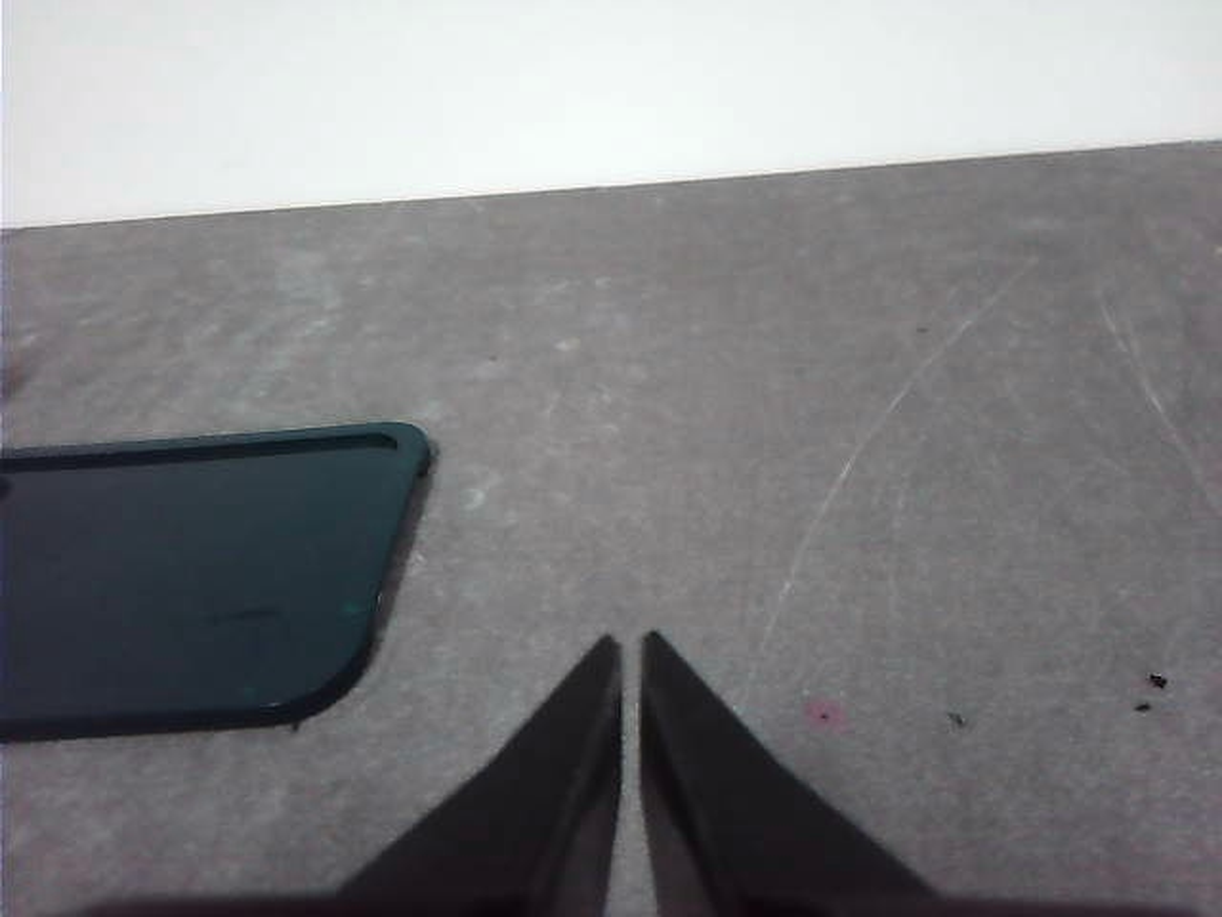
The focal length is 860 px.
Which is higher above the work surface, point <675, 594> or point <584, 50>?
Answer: Point <584, 50>.
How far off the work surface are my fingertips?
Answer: About 11.3 cm.
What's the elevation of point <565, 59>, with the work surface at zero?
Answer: About 9.4 cm.
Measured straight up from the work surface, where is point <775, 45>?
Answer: About 9.3 cm.
